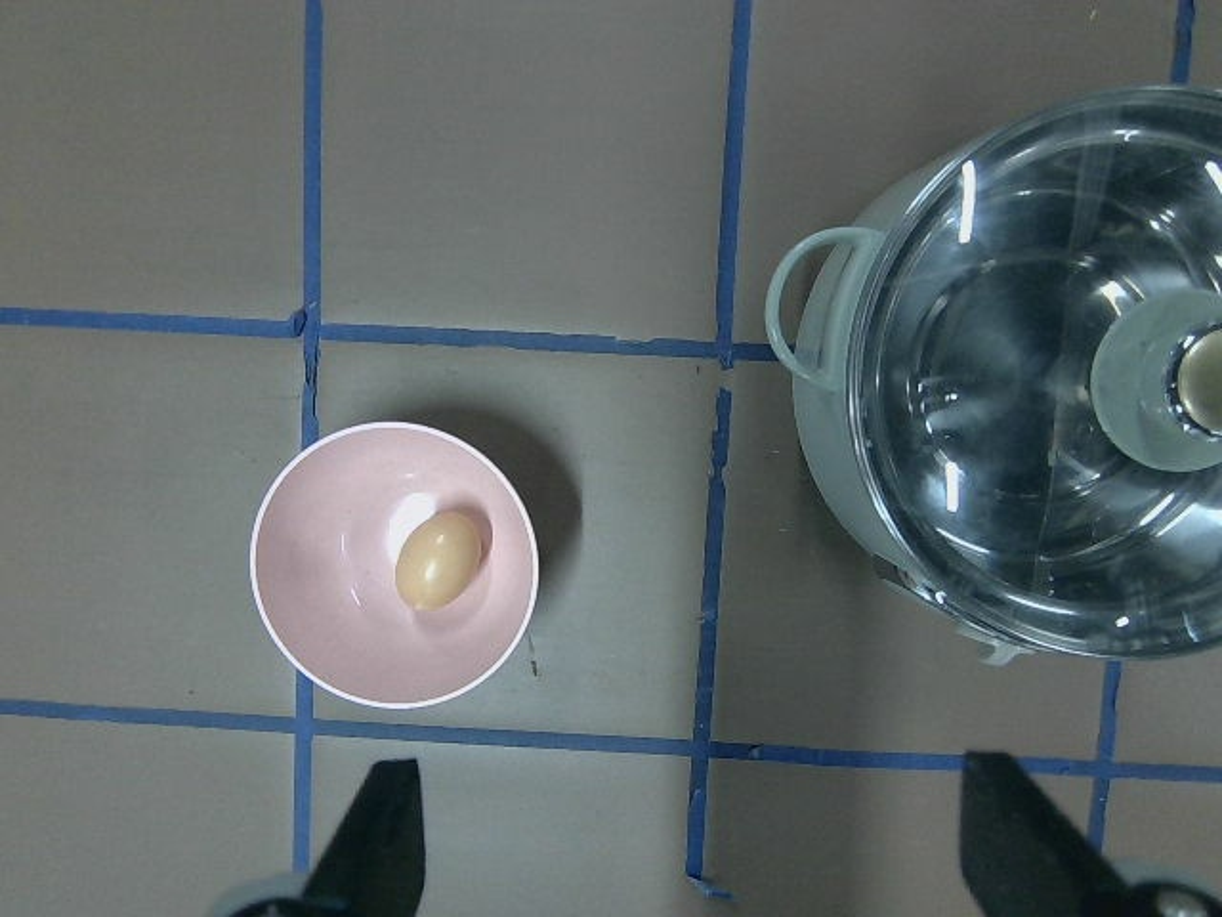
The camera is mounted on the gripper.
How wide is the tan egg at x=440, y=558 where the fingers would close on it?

5.7 cm

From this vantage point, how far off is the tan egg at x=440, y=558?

48.8 cm

